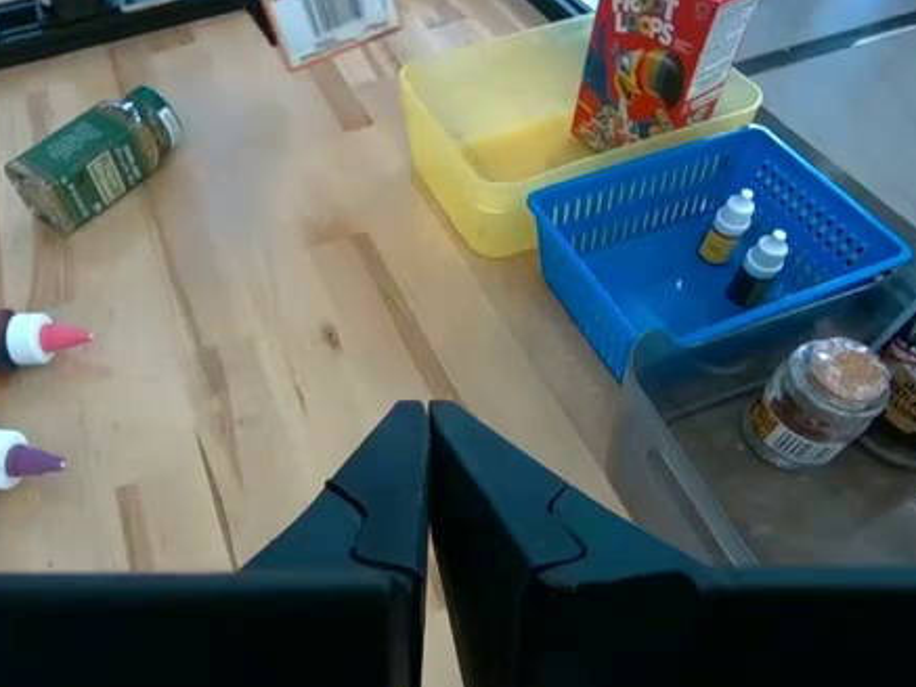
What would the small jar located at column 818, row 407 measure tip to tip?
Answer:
approx. 7 cm
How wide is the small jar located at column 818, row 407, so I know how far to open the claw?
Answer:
approx. 4 cm
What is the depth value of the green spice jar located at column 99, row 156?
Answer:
approx. 43 cm
